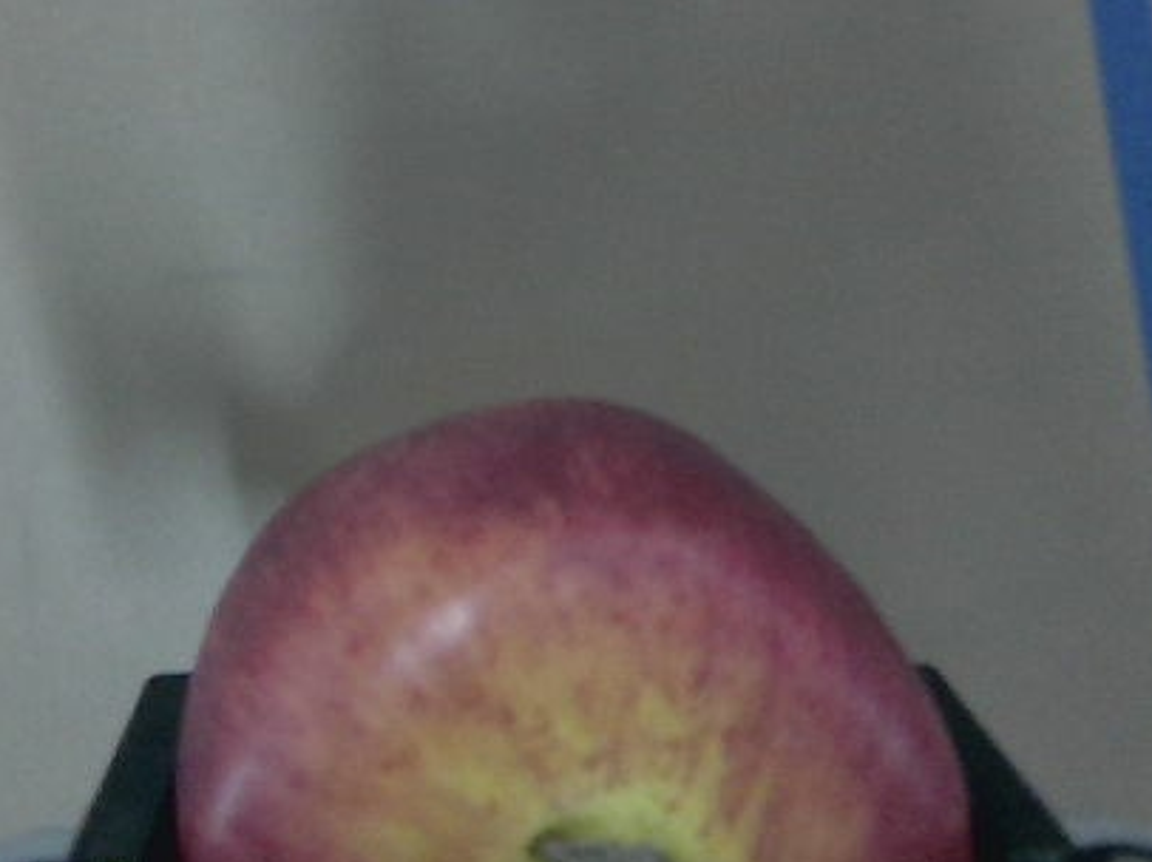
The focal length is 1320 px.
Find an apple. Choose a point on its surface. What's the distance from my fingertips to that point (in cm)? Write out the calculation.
Where the fingertips would meet: pixel (535, 720), depth ≈ 16.0 cm
Apple: pixel (529, 670), depth ≈ 12.1 cm
Forward = object depth - fingertip depth = 12.1 - 16.0 = -3.9 cm
Right of the fingertips ≈ -0.4 cm
Down from the fingertips ≈ -1.9 cm
Straight-line distance = √(forward² + right² + down²) = √((-3.9)² + (-0.4)² + (-1.9)²) = 4.4 cm
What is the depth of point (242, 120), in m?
0.20
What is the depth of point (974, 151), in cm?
20.2
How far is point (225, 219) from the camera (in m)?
0.20
